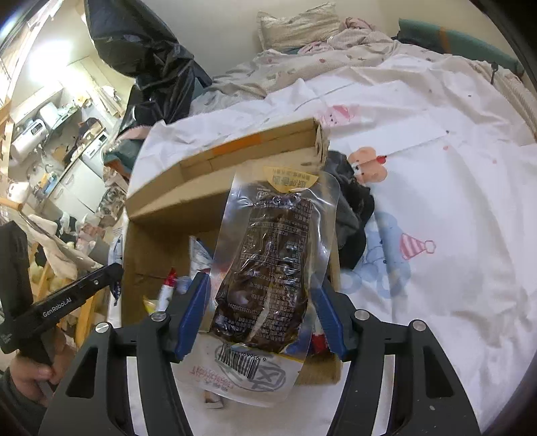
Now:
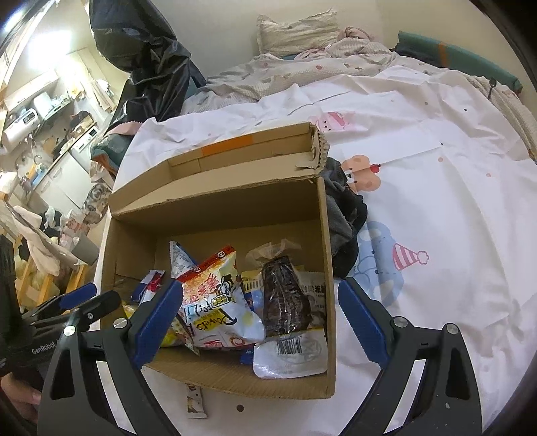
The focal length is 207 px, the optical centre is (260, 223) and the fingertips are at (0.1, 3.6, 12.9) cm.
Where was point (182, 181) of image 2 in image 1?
[195, 181]
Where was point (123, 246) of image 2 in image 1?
[141, 246]
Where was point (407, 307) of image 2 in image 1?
[415, 296]
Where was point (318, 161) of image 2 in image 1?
[320, 157]
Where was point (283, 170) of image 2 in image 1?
[290, 166]
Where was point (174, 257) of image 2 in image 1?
[194, 253]
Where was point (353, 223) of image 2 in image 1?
[361, 214]
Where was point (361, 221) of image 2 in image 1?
[369, 212]
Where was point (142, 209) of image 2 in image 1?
[158, 210]
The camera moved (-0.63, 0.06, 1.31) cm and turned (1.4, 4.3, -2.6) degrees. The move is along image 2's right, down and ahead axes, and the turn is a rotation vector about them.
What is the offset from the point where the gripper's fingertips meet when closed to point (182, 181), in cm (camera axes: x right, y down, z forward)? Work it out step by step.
In image 1: (195, 181)
Lens distortion: small
Without the rotation = (195, 181) rotated by (-1.4, -4.3, 2.6) degrees = (180, 182)
Shift in x = 180 - 182 = -2 px, too small to triangulate
Depth ≈ 32.2 cm
Right of the camera ≈ -12.9 cm
Down from the camera ≈ -7.0 cm
Offset = (right, down, depth) - fingertips = (-12.9, -7.0, 32.2) - (0.1, 3.6, 12.9) = (-13.0, -10.6, 19.3) cm
Between the fingers? no
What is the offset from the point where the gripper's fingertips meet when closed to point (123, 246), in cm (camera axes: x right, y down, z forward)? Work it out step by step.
In image 1: (141, 246)
Lens distortion: too large to triangulate
Depth ≈ 25.7 cm
Right of the camera ≈ -20.3 cm
Down from the camera ≈ 3.4 cm
Offset = (right, down, depth) - fingertips = (-20.3, 3.4, 25.7) - (0.1, 3.6, 12.9) = (-20.4, -0.2, 12.8) cm
Between the fingers? no
